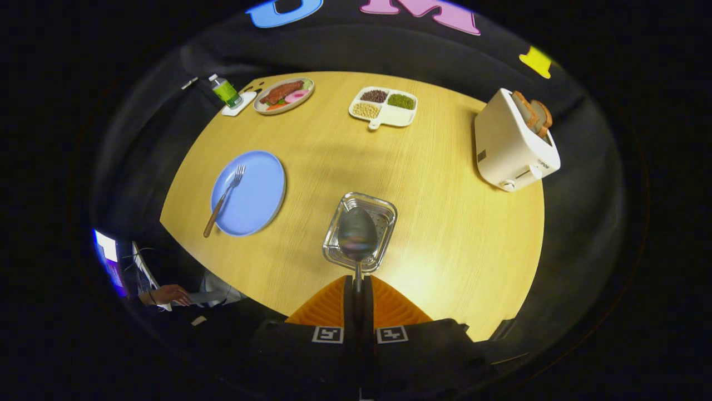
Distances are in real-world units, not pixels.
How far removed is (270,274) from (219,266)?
0.161 meters

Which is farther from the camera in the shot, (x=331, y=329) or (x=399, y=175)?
(x=399, y=175)

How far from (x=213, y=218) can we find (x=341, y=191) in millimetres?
289

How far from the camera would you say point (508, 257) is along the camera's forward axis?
0.843 feet

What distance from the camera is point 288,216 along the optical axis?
324mm

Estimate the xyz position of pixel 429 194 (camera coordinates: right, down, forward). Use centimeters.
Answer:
(12.4, -2.8, 30.9)

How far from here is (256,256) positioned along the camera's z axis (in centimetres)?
31.2

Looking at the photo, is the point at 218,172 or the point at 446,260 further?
the point at 218,172

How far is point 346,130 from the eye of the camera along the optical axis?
1.196ft

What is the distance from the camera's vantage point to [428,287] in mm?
264

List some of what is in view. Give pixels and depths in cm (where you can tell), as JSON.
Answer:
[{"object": "fork", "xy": [235, 182], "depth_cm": 34.4}, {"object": "round wooden table", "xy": [445, 222], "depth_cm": 29.2}, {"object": "white toaster", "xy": [512, 144]}, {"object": "blue plate", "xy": [256, 195], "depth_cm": 33.6}, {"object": "green bottle", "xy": [225, 91]}, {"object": "spoon", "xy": [356, 233]}]

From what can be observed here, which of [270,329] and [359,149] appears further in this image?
[359,149]

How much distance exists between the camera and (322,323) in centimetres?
7.4

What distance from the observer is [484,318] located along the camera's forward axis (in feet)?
0.744

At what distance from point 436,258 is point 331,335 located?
0.856 feet

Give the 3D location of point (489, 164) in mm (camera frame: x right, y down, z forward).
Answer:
(233, -91, 261)

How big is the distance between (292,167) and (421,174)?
0.257m

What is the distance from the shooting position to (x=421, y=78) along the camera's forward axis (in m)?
0.431
